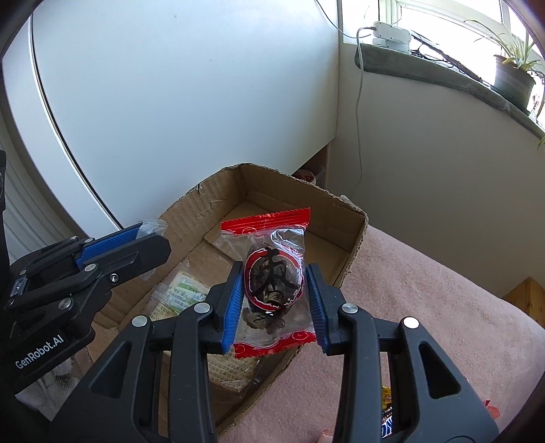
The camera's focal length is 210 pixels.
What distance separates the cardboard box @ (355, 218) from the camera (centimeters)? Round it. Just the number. 18
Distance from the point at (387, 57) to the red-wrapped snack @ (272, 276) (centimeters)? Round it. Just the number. 57
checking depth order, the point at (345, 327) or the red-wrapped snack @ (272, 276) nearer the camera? point at (345, 327)
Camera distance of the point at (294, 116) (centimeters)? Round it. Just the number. 42
